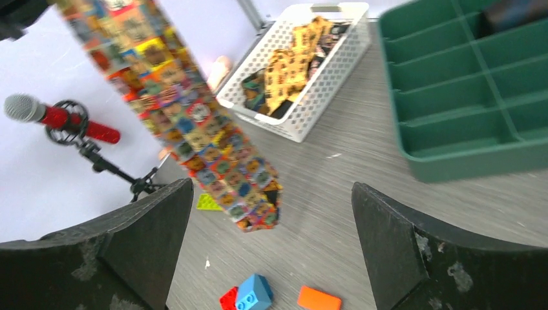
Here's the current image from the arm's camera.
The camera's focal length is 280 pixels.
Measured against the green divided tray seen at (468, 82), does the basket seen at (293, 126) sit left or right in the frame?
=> left
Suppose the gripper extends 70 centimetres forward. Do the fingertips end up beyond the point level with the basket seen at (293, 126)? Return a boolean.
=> true
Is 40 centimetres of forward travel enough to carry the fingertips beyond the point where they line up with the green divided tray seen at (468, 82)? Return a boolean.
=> true
